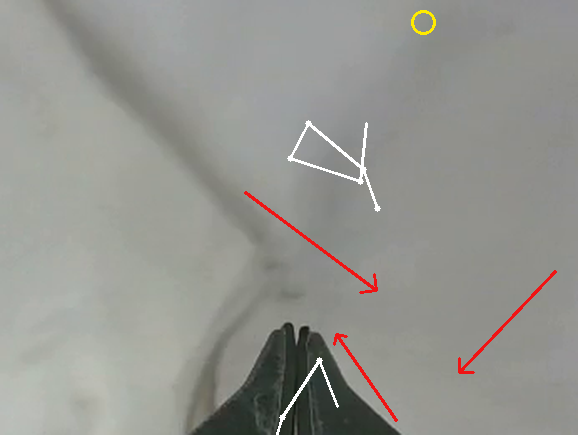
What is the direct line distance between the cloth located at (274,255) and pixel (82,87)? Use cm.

~6.2 cm.

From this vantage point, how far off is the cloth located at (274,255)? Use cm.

~17.3 cm.

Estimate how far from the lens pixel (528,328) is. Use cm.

~18.6 cm.

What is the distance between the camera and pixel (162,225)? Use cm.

~16.8 cm.

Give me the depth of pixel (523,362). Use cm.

~18.9 cm.

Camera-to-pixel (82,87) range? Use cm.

~15.6 cm.

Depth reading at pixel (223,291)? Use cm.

~17.4 cm.

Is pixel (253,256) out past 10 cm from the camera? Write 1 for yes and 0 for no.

1

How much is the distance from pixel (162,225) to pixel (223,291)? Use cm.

~2.4 cm.

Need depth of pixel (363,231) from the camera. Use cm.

~17.3 cm.

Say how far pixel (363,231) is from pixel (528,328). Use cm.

~5.9 cm.

